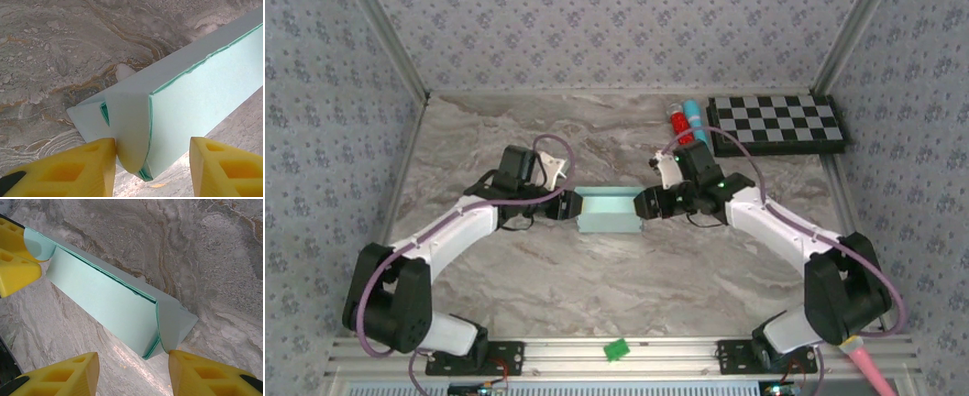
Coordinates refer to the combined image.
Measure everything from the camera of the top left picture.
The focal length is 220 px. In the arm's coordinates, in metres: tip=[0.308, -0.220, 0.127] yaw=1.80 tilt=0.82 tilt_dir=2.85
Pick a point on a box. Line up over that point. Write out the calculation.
Box: at (219, 78)
Where the gripper would land: (150, 150)
Gap right in the image ≈ 0.042 m
Gap up in the image ≈ 0.034 m
Image right, in the arm's axes = (cos(yaw), sin(yaw)) = (cos(1.80), sin(1.80)) = (-0.227, 0.974)
Image up, in the arm's axes = (-sin(yaw), cos(yaw)) = (-0.974, -0.227)
Move = gap right × image right + gap up × image up = 0.042 × (-0.227, 0.974) + 0.034 × (-0.974, -0.227) = (-0.043, 0.033) m
New position = tip + move = (0.308, -0.220) + (-0.043, 0.033) = (0.265, -0.187) m
Distance to move = √((-0.043)² + 0.033²) = 0.054 m
Lined up to begin with (within 0.02 m)? 0.054 ≥ 0.02, so no
